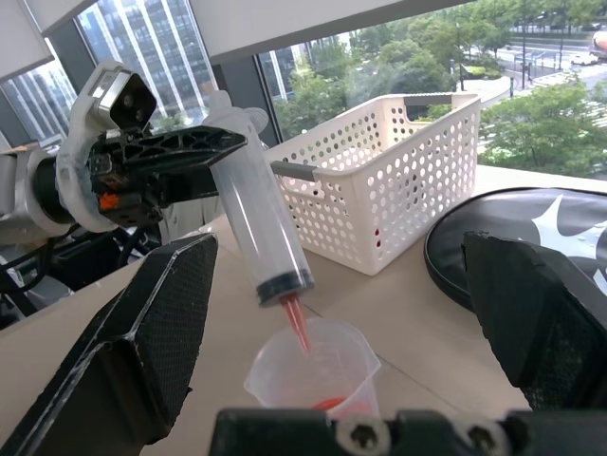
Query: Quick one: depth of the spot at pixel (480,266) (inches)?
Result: 3.6 inches or so.
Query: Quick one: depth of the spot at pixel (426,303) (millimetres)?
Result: 354 millimetres or so.
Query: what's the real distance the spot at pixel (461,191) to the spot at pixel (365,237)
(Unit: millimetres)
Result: Best guess: 136 millimetres.
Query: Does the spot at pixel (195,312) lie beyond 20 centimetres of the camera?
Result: No
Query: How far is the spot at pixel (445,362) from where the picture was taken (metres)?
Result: It's roughly 0.292 metres from the lens.
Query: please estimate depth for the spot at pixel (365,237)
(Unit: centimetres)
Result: It's roughly 37.0 centimetres from the lens.
